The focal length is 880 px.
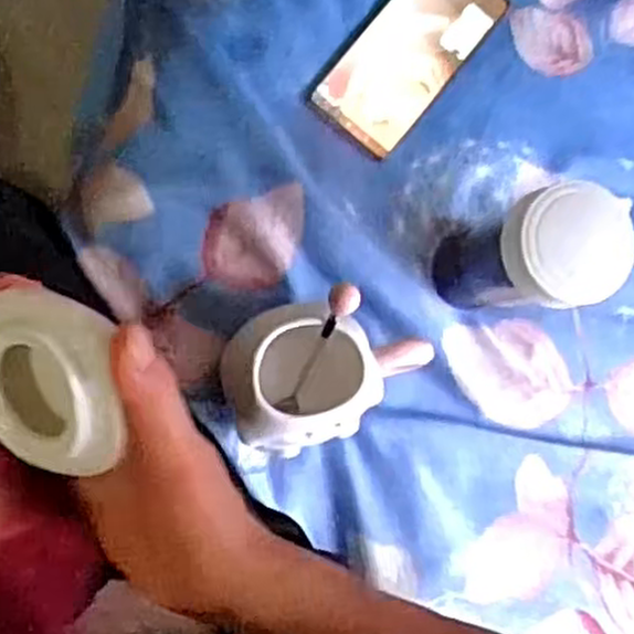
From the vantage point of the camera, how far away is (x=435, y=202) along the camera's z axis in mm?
652

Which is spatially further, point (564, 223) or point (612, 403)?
point (612, 403)

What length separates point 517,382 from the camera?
25.79 inches

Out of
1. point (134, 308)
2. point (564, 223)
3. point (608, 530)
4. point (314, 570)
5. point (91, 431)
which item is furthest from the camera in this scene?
point (608, 530)

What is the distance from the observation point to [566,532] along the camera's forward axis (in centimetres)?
65.2

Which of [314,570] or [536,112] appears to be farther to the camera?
[536,112]

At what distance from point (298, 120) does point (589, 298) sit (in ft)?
0.76

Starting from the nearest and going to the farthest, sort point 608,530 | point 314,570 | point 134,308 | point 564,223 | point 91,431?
1. point 91,431
2. point 314,570
3. point 564,223
4. point 134,308
5. point 608,530

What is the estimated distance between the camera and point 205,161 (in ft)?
1.99

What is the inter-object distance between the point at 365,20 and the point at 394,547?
37.7cm

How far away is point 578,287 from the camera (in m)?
0.53

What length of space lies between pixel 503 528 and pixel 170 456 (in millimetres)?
368

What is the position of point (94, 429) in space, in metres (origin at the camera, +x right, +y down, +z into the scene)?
(-0.087, 0.044, 0.333)

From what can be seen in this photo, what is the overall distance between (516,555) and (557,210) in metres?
0.26

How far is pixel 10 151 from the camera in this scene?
47.60 inches

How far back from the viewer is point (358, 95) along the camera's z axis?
646 millimetres

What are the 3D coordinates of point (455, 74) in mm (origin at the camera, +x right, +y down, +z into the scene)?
(99, -176, 663)

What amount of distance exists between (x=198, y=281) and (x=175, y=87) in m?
0.14

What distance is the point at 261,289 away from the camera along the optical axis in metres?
0.61

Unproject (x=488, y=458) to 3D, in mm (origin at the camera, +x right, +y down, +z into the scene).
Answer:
(121, 102, 644)

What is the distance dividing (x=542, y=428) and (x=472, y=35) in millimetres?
290

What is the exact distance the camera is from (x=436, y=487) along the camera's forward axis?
2.062ft

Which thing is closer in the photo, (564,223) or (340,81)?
(564,223)
